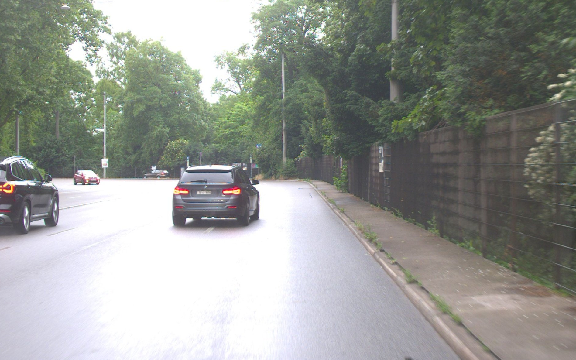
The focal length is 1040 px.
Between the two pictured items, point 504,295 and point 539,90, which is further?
point 539,90

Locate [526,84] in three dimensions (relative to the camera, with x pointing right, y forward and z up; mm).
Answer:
(3537, 15480, 1417)

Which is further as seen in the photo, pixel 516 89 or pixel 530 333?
pixel 516 89

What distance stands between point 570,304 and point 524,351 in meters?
2.34

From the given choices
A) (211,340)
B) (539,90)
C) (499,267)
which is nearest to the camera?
(211,340)

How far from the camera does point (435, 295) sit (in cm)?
1098

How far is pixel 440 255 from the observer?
15068mm

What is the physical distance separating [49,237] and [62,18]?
51.2 m

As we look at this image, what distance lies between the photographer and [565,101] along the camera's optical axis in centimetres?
1238

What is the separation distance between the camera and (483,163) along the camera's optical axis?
596 inches

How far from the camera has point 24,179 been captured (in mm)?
20721

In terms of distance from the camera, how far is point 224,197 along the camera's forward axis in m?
23.5

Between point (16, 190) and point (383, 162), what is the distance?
46.0 ft

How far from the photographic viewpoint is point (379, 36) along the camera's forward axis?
32.9 m

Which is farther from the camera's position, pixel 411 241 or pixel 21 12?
pixel 21 12

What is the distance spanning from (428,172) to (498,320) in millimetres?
12415

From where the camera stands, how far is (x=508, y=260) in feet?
49.9

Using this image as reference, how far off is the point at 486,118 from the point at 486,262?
6.41 feet

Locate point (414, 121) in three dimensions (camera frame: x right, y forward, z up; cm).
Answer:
(275, 2259, 127)

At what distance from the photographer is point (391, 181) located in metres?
29.2

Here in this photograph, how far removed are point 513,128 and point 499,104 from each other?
1546 millimetres

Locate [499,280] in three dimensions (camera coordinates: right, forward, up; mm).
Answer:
(2408, 11842, -1134)

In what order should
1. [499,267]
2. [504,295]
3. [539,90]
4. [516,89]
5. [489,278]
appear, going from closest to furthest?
[504,295] < [489,278] < [499,267] < [539,90] < [516,89]
